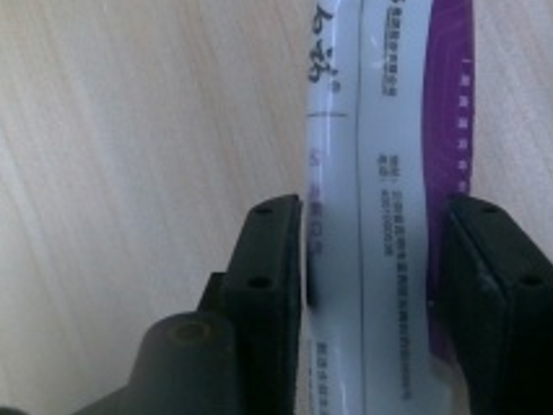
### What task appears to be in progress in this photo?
Gripping a packaged item

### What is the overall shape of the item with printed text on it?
It is long and narrow.

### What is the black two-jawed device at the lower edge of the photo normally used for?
It is normally used for grasping and holding objects.

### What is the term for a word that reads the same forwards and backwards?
Such a word is called a palindrome.

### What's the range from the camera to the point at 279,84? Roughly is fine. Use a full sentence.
In camera coordinates, the point at 279,84 has a depth of 14 centimetres.

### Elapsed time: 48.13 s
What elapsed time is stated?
The stated elapsed time is 48.13 s.

